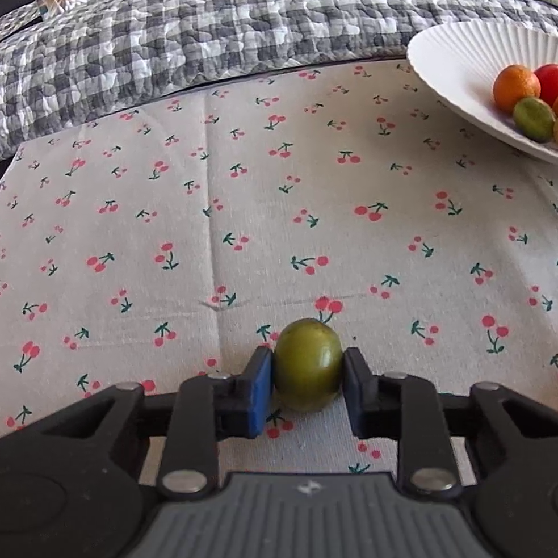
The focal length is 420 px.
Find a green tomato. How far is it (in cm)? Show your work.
Location: (309, 364)
Opposite edges: (308, 318), (308, 411)
Size in the image = 411 − 318 = 93 px
True size ≈ 3.3 cm
Depth = focal length × true size / size in the image = 420 × 3.3 / 93 = 14.9 cm
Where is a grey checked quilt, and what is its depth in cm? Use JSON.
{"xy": [201, 18], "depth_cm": 32.2}
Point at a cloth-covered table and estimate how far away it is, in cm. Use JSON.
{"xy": [257, 194], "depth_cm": 24.3}
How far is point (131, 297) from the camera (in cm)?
20.1
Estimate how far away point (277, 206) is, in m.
0.235
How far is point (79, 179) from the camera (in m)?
0.271
